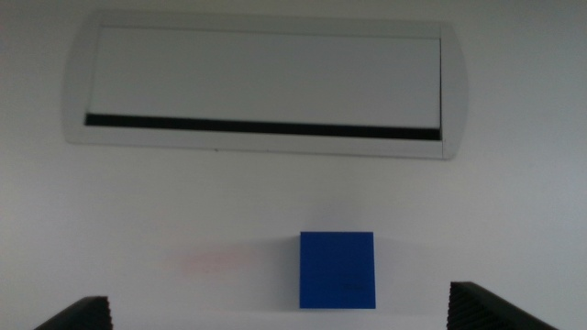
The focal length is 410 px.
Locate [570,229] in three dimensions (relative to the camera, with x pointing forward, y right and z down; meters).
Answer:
(0.301, 0.201, 0.047)

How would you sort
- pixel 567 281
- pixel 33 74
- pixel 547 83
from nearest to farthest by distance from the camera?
pixel 567 281 < pixel 547 83 < pixel 33 74

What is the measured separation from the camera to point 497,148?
0.32 meters

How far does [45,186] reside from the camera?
0.34 metres

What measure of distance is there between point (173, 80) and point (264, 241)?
159 mm

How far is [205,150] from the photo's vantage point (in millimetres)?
341

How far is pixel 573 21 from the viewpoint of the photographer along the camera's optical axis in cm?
33.5

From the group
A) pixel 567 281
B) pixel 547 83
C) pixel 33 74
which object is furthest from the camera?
pixel 33 74

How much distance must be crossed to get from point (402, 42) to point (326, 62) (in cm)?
6.6

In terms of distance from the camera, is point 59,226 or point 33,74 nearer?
point 59,226

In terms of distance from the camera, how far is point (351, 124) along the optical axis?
336 mm

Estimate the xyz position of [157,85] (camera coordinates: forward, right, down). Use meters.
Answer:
(0.356, -0.116, -0.068)

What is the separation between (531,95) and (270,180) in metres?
0.21

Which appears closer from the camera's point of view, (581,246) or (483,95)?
(581,246)

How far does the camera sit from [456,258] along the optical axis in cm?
30.4

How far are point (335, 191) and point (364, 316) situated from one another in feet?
0.31

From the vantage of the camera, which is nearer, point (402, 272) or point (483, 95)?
point (402, 272)

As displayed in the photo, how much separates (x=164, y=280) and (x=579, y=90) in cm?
35.1

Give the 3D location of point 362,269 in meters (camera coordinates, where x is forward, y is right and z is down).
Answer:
(0.263, 0.044, 0.066)

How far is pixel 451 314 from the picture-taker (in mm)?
116

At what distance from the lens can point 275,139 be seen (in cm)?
33.8

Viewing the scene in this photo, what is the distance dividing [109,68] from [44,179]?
10.7 cm

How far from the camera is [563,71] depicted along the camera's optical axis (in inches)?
12.88
